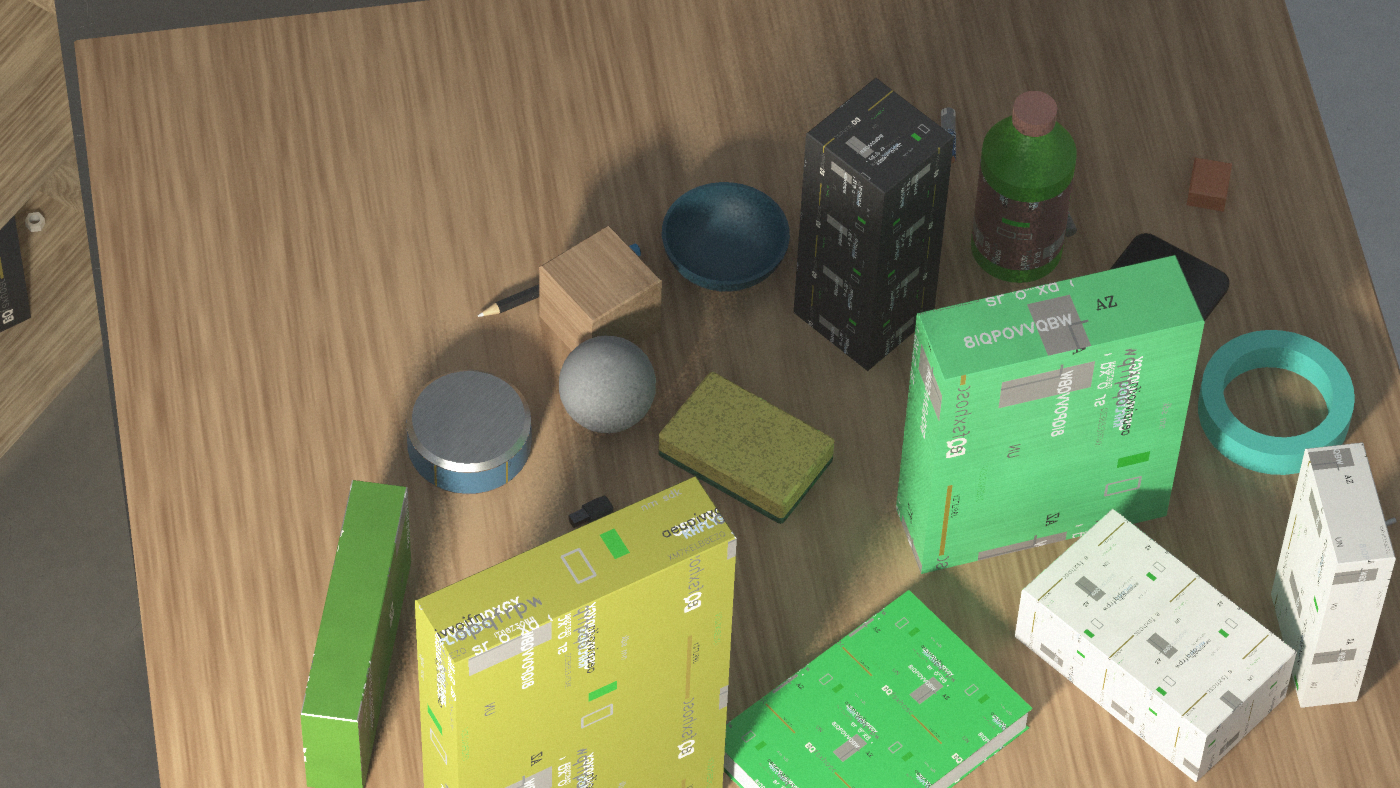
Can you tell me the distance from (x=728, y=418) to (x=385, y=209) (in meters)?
0.312

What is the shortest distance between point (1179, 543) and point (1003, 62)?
0.431 meters

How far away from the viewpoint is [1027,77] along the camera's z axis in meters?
3.345

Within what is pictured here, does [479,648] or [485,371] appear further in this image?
[485,371]

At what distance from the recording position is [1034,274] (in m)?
3.232

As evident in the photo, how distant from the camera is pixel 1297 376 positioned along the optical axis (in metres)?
3.197

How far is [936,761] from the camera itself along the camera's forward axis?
2.981 meters

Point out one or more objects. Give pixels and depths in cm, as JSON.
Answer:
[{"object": "box", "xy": [1154, 644], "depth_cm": 299.7}, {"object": "plug", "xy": [591, 511], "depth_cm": 310.4}]

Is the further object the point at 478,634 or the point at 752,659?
the point at 752,659

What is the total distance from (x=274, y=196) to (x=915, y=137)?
1.629ft

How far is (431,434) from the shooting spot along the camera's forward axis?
10.197ft

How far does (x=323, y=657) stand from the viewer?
2937 millimetres

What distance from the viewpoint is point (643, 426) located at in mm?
3159

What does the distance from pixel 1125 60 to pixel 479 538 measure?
628mm

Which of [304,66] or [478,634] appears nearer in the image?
[478,634]

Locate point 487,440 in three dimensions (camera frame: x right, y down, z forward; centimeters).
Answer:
(-14.4, 3.2, 310.6)

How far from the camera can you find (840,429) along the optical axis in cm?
316.1

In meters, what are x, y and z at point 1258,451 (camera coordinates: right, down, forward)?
(0.382, 0.039, 3.130)
